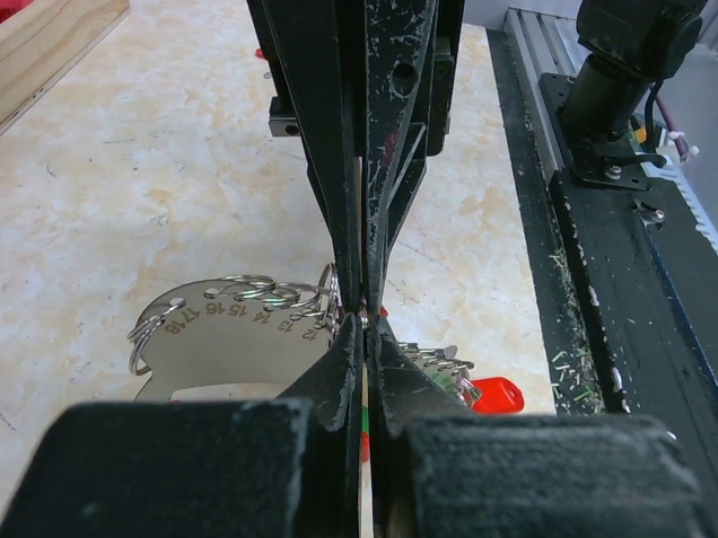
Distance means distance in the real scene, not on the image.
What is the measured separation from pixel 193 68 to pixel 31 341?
0.315 m

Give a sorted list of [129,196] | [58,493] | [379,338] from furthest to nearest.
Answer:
[129,196]
[379,338]
[58,493]

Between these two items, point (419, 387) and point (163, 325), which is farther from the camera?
point (163, 325)

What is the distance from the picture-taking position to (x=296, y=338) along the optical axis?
0.142m

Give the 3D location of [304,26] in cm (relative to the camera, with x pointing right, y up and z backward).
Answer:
(-1.6, 6.9, -12.5)

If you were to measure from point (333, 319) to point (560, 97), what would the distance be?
44.4 cm

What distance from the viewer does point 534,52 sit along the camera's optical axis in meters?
0.559

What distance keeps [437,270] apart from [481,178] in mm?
119

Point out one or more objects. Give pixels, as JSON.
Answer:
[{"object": "keyring", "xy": [229, 337]}]

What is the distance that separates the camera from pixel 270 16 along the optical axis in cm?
12.5

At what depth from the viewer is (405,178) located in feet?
0.609

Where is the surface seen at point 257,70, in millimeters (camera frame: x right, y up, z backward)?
(-104, 204, -452)

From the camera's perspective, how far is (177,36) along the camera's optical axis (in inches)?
18.88

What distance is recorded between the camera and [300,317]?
139 mm

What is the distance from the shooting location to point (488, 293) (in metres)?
0.299

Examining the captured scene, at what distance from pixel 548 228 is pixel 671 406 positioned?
0.166m

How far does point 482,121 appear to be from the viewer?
0.441m

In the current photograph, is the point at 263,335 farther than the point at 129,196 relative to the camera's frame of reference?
No
